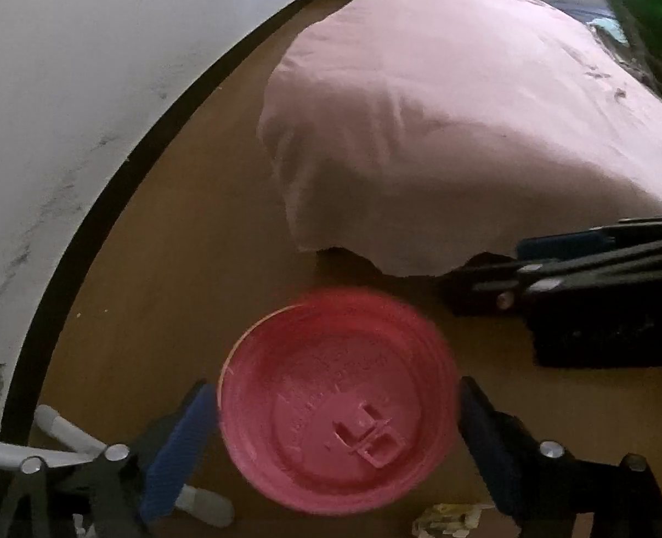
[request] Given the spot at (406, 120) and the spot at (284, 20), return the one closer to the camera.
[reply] the spot at (406, 120)
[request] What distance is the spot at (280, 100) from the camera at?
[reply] 368 mm
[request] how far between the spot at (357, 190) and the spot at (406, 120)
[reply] 98 mm
